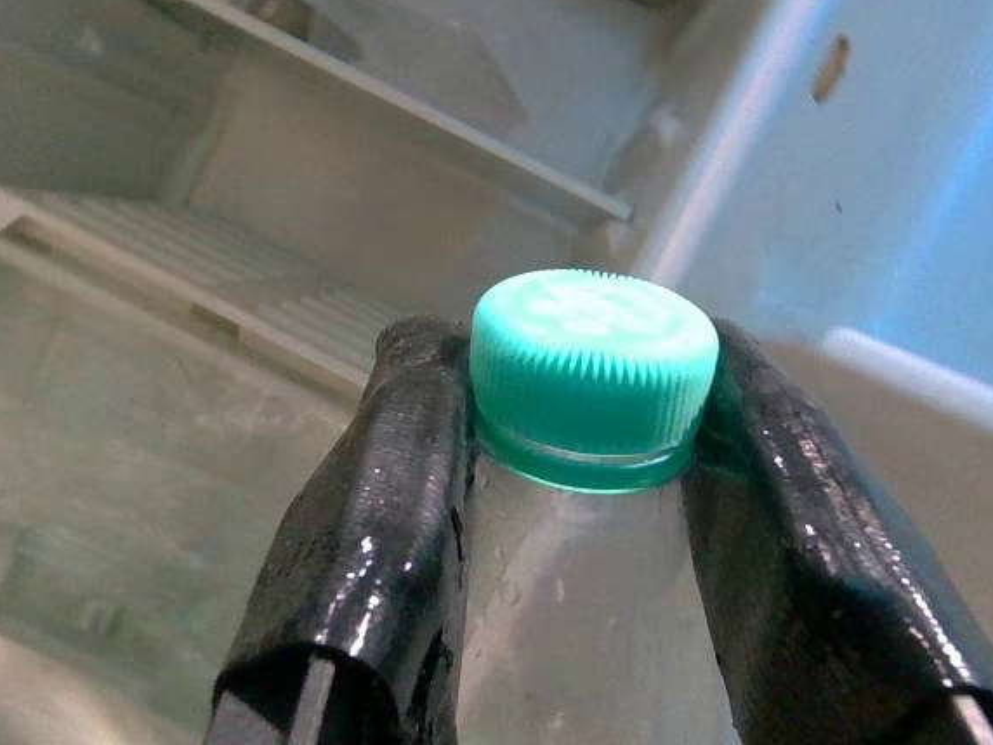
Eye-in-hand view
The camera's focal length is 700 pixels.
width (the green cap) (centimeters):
2.7
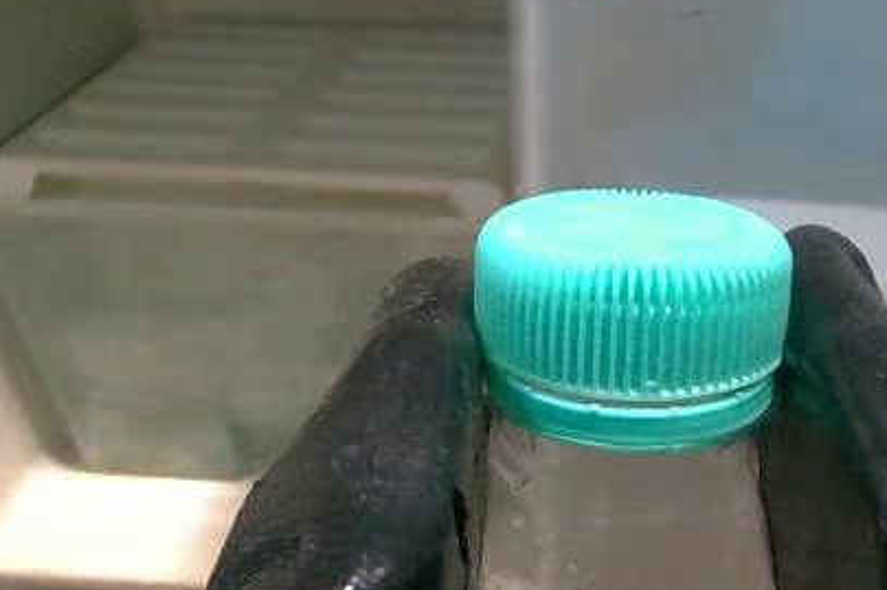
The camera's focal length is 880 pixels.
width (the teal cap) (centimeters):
2.8
